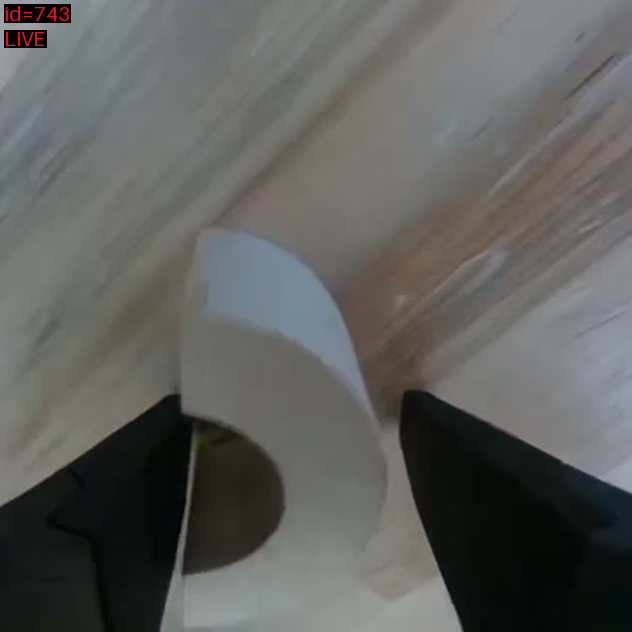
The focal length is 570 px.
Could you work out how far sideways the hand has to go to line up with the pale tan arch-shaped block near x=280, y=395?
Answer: left 0.2 inches
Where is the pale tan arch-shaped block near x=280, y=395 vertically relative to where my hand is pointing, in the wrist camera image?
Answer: up 0.7 inches
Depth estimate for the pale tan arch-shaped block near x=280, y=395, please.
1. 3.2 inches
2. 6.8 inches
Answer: 1.
